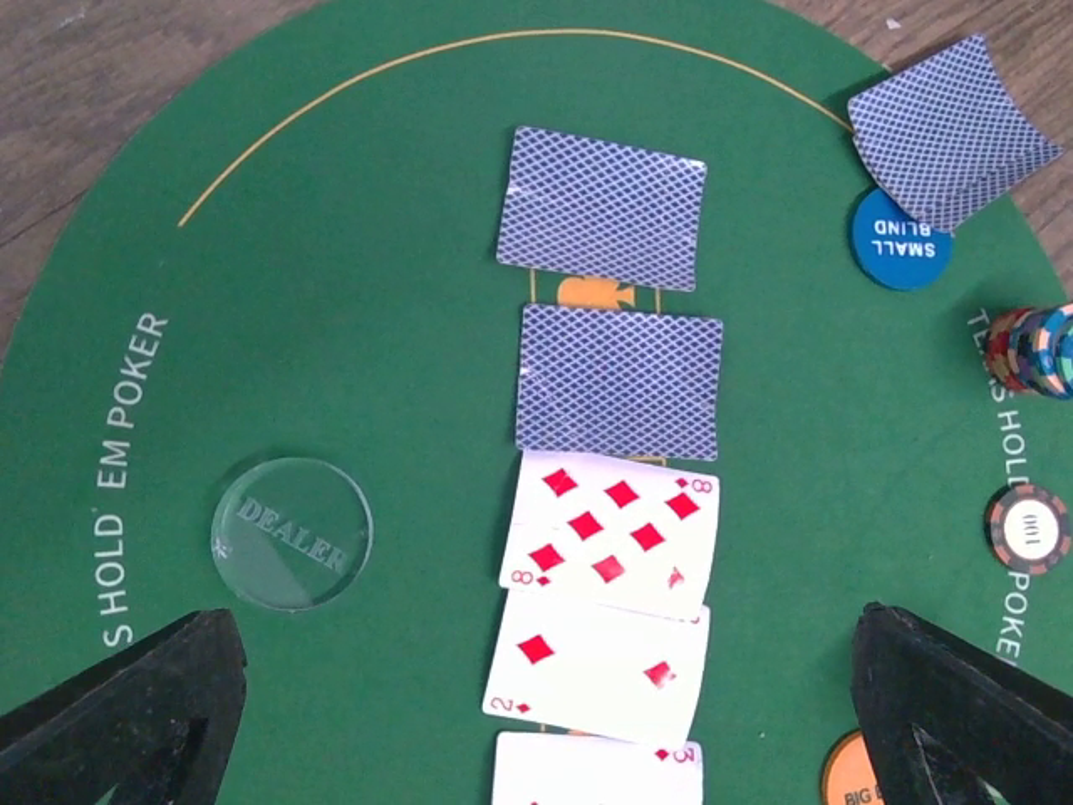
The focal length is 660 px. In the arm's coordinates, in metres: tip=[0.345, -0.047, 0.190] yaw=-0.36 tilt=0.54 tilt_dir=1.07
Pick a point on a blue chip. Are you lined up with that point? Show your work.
Blue chip: at (902, 252)
Going straight down, the gripper lands at: (511, 536)
Error right in the picture ≈ 0.177 m
Error up in the picture ≈ 0.123 m
Picture right, in the arm's axes = (cos(yaw), sin(yaw)) = (cos(-0.36), sin(-0.36)) = (0.936, -0.352)
Picture up, in the arm's axes = (-sin(yaw), cos(yaw)) = (0.352, 0.936)
Move = error right · picture right + error up · picture up = 0.177 · (0.936, -0.352) + 0.123 · (0.352, 0.936) = (0.209, 0.053) m
Goal = tip + move = (0.345, -0.047) + (0.209, 0.053) = (0.554, 0.006) m
Distance to move = √(0.209² + 0.053²) = 0.216 m
Lined up (within 0.02 m)? 0.216 ≥ 0.02, so no
